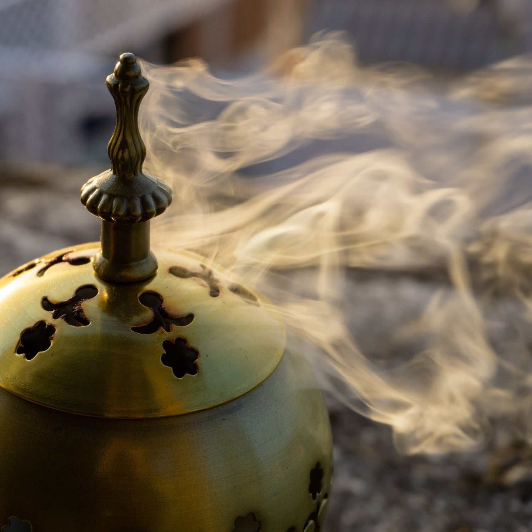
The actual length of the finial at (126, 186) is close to 2 inches.
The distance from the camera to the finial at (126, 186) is 8 inches.
